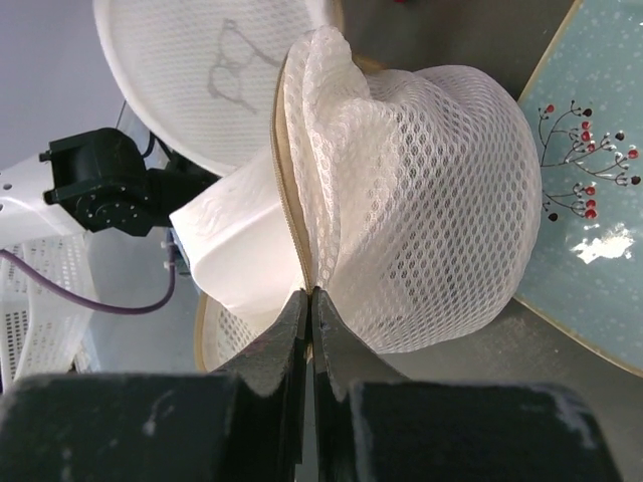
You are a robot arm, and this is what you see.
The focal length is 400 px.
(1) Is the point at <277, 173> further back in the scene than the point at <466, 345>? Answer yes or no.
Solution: No.
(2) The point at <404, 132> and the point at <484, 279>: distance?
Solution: They're about 7.7 centimeters apart.
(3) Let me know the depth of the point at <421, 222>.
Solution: Around 15.3 centimeters.
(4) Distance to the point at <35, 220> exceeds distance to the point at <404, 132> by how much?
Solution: By about 19.9 centimeters.
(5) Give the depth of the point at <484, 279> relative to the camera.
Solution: Depth: 17.4 centimeters.
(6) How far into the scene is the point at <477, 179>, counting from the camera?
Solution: 15.6 centimeters, roughly.
